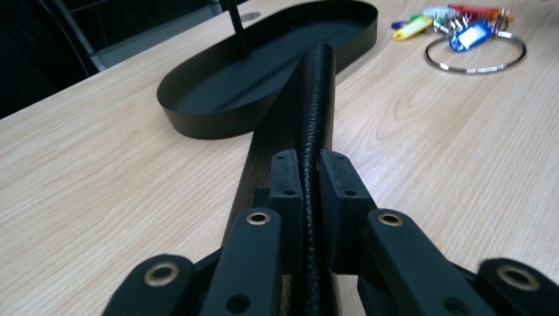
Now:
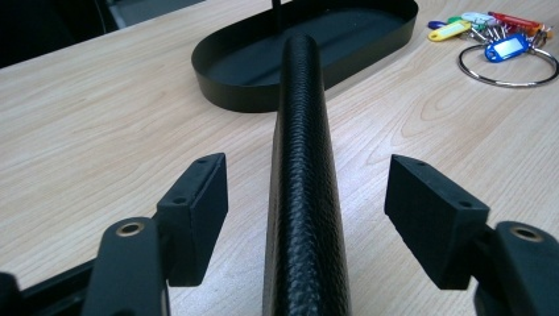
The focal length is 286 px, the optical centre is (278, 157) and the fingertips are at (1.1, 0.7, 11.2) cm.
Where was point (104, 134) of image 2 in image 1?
[74, 183]
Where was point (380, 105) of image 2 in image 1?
[352, 111]
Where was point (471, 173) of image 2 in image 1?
[453, 166]
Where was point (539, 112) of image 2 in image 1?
[513, 94]
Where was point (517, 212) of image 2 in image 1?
[506, 202]
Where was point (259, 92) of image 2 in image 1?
[229, 117]
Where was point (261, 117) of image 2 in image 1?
[233, 142]
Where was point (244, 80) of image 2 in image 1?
[215, 107]
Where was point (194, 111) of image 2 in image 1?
[165, 145]
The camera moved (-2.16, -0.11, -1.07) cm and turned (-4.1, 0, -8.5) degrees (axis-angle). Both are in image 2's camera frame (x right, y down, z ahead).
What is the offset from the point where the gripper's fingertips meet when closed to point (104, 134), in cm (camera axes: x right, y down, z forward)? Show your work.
Match in image 1: (74, 183)
Lens distortion: small
Corrected for the turn = (74, 183) rotated by (4.1, 0, 8.5) degrees = (74, 132)
Parallax in x = 74 − 104 = -30 px
Pixels from centre = 74 − 278 = -204 px
Depth = (focal length × move right − pixels from centre × move ahead) / parallax = (286 × (-2.16) − (-204) × (-1.07)) / (-30) = (-617.76 − 218.28) / (-30) = -836.04 / (-30) = 27.9 cm
Right of the camera = (x − centre x) × depth / focal length = (104 − 278) × 27.9 / 286 = -17.0 cm
Down from the camera = (y − centre y) × depth / focal length = (134 − 157) × 27.9 / 286 = -2.2 cm
From the fingertips = (right, down, depth) − fingertips = (-17.0, -2.2, 27.9) − (1.1, 0.7, 11.2) = (-18.1, -2.9, 16.7) cm
If I closed now, would that point be between the fingertips? no
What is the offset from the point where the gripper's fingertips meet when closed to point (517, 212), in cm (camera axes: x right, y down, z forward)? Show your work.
Match in image 1: (506, 202)
Lens distortion: small
Corrected for the turn = (506, 202) rotated by (4.1, 0, 8.5) degrees = (496, 214)
Parallax in x = 496 − 517 = -21 px
Pixels from centre = 496 − 278 = 218 px
Depth = (focal length × move right − pixels from centre × move ahead) / parallax = (286 × (-2.16) − 218 × (-1.07)) / (-21) = (-617.76 − (-233.26)) / (-21) = -384.5 / (-21) = 18.3 cm
Right of the camera ≈ 15.5 cm
Down from the camera ≈ 3.6 cm
From the fingertips = (right, down, depth) − fingertips = (15.5, 3.6, 18.3) − (1.1, 0.7, 11.2) = (14.4, 2.9, 7.1) cm
If I closed now, would that point be between the fingertips? no
